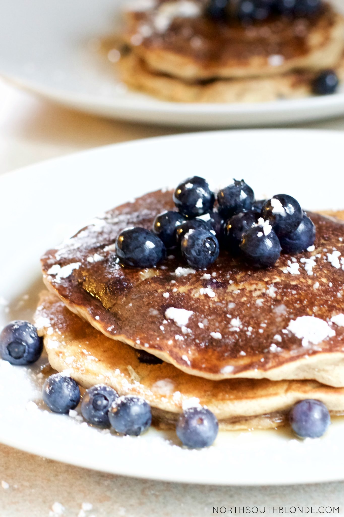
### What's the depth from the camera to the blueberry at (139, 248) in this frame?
Roughly 26.5 cm from the viewpoint.

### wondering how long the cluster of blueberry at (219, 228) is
It's 5.8 cm long.

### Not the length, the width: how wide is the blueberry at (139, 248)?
Around 1.5 cm across.

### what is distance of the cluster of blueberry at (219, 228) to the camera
The cluster of blueberry at (219, 228) sits about 27.6 cm away.

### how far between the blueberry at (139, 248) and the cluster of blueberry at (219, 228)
That's roughly 2.8 cm.

